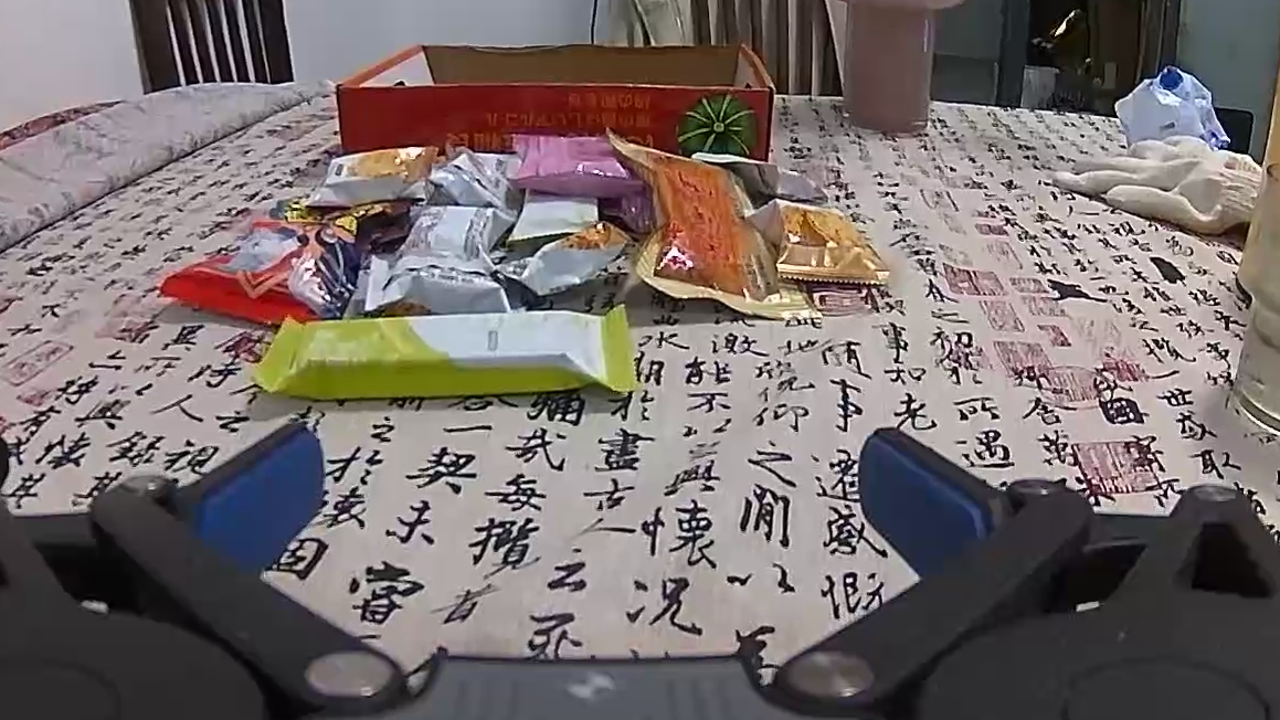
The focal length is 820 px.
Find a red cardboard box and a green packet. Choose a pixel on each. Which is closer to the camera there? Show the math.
Red cardboard box: at (660, 98), depth ≈ 58.0 cm
Green packet: at (379, 358), depth ≈ 31.7 cm
Comparison: 31.7 < 58.0
Answer: green packet
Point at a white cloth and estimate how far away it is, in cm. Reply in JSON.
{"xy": [1188, 183], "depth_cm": 49.4}
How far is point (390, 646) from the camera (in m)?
0.204
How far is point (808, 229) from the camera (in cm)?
43.0
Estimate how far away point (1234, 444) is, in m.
0.262
